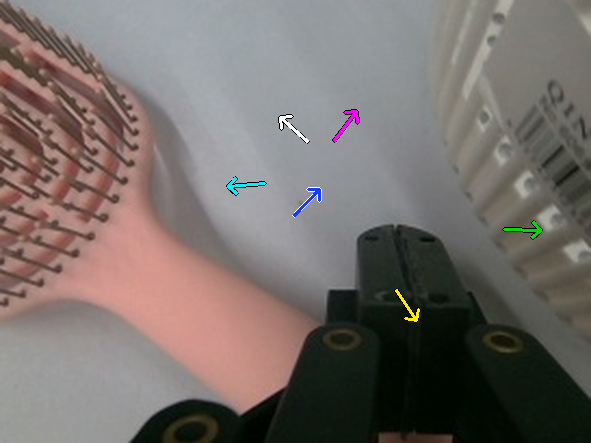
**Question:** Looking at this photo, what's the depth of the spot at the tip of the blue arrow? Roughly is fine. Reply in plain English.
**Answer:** 13 cm or so.

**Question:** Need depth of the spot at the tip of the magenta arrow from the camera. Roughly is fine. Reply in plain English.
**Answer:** Roughly 13 cm from the viewpoint.

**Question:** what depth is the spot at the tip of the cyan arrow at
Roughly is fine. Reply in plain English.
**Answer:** 13 cm, roughly.

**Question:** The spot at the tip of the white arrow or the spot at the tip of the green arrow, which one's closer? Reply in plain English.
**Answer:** The spot at the tip of the green arrow is closer to the camera.

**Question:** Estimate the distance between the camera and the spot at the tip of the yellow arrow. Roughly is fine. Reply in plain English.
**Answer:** Close to 7 cm.

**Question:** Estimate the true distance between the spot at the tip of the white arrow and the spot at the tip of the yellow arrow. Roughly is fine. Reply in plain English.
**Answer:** Best guess: 8 cm.

